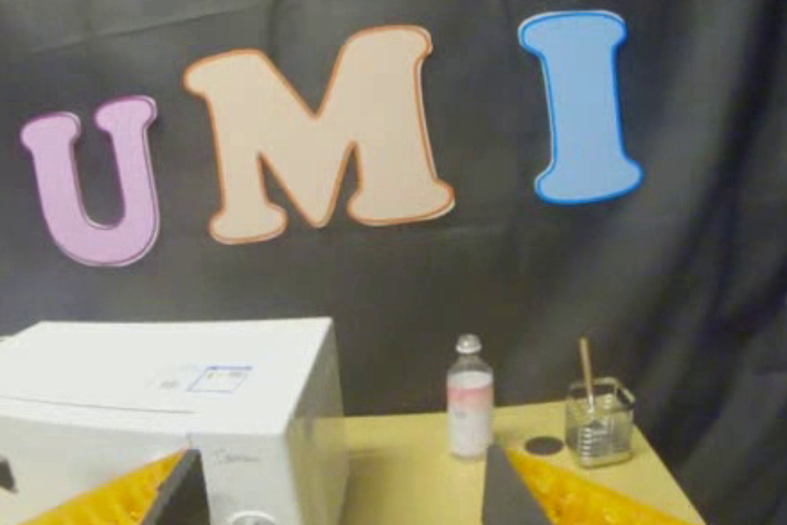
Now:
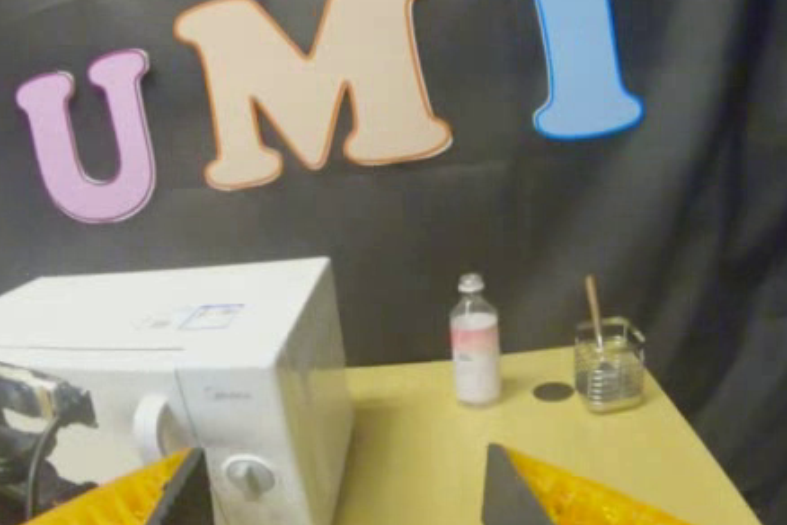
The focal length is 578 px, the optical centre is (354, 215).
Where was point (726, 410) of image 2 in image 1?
[710, 463]
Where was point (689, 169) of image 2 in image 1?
[684, 233]
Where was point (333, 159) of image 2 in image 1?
[337, 217]
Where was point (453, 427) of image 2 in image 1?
[446, 478]
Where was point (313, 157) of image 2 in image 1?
[317, 215]
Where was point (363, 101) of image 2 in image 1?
[369, 162]
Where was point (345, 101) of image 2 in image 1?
[351, 161]
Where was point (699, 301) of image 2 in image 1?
[689, 358]
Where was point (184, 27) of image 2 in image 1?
[193, 78]
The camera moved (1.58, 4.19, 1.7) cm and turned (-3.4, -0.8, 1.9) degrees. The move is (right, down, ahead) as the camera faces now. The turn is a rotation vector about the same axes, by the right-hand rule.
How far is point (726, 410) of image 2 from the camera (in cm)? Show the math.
In image 1: (710, 463)
Lens distortion: too large to triangulate
Estimated depth ≈ 76.9 cm
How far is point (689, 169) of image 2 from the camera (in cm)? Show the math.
In image 1: (684, 233)
Lens distortion: too large to triangulate
Estimated depth ≈ 71.1 cm
